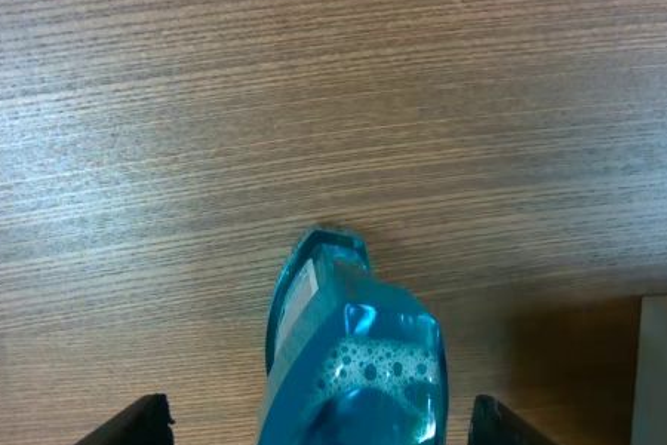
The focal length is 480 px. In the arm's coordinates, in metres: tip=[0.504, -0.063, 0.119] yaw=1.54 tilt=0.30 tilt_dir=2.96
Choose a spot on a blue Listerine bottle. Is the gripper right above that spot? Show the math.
Blue Listerine bottle: at (353, 417)
Going straight down, the gripper lands at: (317, 419)
Error right in the image ≈ 0.006 m
Error up in the image ≈ 0.003 m
Image right, in the arm's axes = (cos(yaw), sin(yaw)) = (cos(1.54), sin(1.54)) = (0.031, 1.000)
Image up, in the arm's axes = (-sin(yaw), cos(yaw)) = (-1.000, 0.031)
Move = error right × image right + error up × image up = 0.006 × (0.031, 1.000) + 0.003 × (-1.000, 0.031) = (-0.003, 0.006) m
Target = tip + move = (0.504, -0.063) + (-0.003, 0.006) = (0.501, -0.057) m
Distance to move = √((-0.003)² + 0.006²) = 0.007 m
Lined up (within 0.02 m)? 0.007 < 0.02, so yes
